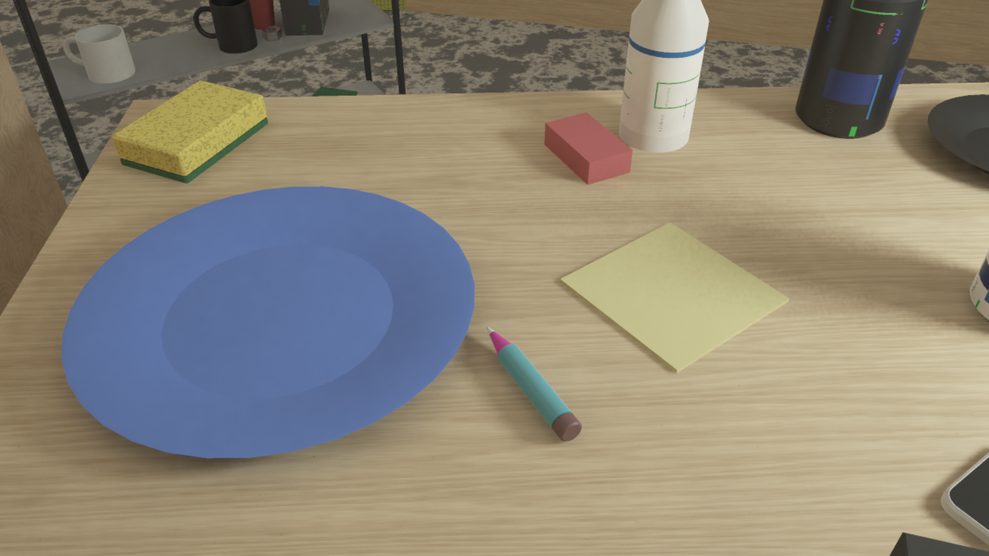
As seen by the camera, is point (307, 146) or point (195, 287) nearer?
point (195, 287)

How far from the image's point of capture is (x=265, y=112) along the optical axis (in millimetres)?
722

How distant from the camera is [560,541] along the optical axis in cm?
41.0

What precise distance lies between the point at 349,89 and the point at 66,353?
147.7 cm

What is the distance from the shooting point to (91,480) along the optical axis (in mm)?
439

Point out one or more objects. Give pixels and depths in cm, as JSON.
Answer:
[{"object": "plate", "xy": [268, 322], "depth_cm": 52.7}, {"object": "sponge", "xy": [191, 131], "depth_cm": 66.5}]

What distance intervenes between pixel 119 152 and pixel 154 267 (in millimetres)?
164

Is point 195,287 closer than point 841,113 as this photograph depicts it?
Yes

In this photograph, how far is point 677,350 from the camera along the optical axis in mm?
509

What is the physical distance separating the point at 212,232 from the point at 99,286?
86 millimetres

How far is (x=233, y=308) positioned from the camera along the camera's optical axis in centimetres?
53.7

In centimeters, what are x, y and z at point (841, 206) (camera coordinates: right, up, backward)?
(26.7, 5.5, -63.2)

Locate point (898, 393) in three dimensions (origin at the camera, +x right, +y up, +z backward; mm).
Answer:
(239, -68, -485)

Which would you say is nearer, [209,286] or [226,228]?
[209,286]

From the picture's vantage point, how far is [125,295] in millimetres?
535

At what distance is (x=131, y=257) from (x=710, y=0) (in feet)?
9.246

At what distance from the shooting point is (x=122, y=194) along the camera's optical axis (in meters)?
0.645

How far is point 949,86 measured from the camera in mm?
784
